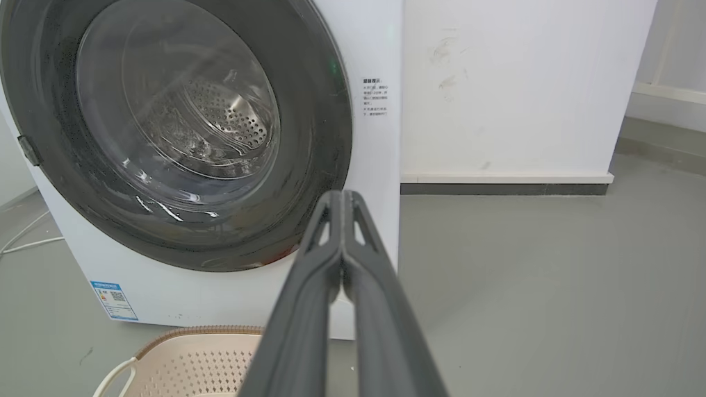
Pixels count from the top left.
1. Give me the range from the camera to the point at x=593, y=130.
Depth: 39.8in.
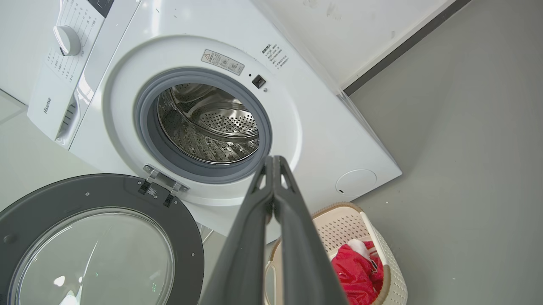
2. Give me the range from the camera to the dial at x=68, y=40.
Depth: 15.2in.
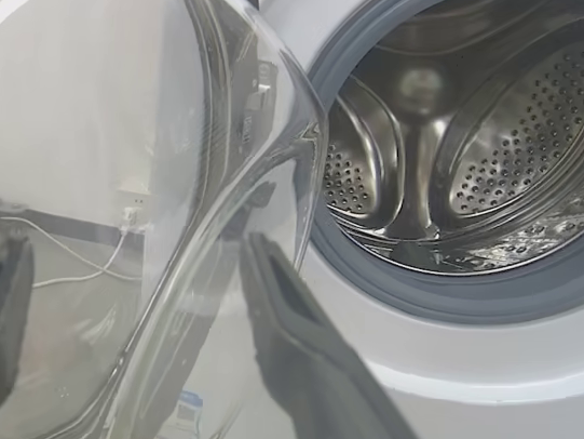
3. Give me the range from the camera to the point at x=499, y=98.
Depth: 34.5in.
